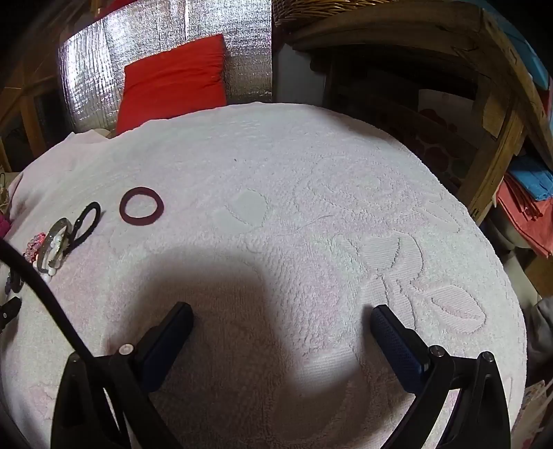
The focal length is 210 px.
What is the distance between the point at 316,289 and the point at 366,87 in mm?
799

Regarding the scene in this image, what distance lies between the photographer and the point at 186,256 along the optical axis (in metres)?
0.135

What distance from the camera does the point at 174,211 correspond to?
16.5cm

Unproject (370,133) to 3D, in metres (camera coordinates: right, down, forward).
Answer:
(0.156, -0.189, 0.306)

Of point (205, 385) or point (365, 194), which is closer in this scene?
point (205, 385)

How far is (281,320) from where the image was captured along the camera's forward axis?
106mm

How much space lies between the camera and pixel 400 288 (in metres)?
0.117

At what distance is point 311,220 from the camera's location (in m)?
0.157

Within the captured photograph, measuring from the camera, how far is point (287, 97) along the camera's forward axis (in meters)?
0.759

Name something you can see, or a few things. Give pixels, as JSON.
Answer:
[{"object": "black hair tie", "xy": [85, 221]}, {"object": "maroon hair band", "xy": [141, 206]}]

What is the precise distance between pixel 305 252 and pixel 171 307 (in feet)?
0.296

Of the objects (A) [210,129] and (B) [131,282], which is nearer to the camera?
(B) [131,282]

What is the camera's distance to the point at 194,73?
488 millimetres

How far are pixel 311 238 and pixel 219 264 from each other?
2.51 inches

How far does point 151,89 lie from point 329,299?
792 millimetres

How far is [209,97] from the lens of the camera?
1.718ft

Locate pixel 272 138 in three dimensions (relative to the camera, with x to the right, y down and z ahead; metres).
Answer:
(-0.009, -0.141, 0.261)

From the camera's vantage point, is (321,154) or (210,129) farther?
(210,129)
